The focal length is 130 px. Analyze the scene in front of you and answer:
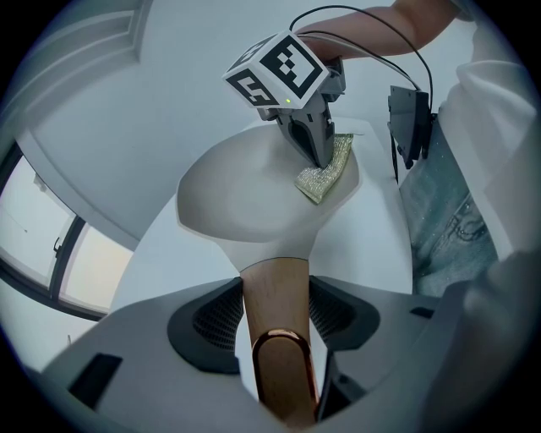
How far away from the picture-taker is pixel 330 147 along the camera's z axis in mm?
186

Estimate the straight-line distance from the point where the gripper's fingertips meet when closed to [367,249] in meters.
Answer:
0.152

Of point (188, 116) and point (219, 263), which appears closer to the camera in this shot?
point (219, 263)

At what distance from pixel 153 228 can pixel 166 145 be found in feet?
3.486

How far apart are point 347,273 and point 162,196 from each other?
1405 mm

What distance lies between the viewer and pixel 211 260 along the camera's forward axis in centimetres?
21.6

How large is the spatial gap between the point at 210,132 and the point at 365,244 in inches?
44.66

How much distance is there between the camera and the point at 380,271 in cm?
14.5

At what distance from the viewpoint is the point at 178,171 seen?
107.1 cm

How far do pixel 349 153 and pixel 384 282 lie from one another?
8.49 inches

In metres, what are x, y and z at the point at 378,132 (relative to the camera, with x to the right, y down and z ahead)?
(0.566, -0.439, 0.491)

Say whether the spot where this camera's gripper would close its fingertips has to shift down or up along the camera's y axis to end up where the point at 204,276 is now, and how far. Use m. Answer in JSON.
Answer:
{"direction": "down", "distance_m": 0.057}

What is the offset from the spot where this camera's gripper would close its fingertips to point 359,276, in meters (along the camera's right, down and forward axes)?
(0.116, 0.035, 0.040)

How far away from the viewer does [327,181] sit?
0.197 metres

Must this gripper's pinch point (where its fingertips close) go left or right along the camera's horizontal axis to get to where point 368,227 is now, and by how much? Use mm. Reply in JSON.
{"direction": "right", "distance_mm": 158}

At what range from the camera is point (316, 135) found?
168mm

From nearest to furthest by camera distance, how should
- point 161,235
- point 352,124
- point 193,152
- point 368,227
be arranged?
point 368,227
point 161,235
point 352,124
point 193,152

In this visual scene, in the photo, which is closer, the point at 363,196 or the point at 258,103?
the point at 258,103

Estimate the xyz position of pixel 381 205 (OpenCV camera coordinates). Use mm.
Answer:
(215, -19, 205)

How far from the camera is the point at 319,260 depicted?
17.7 centimetres

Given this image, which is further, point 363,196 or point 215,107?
point 215,107

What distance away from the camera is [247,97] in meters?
0.133

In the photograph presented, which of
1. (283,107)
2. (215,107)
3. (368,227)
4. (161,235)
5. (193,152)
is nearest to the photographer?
(283,107)

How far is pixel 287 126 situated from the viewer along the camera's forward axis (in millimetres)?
189

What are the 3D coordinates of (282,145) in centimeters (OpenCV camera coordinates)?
(2.6, -16.5, 28.0)

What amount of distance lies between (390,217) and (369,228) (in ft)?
0.182

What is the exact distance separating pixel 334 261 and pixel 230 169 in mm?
282
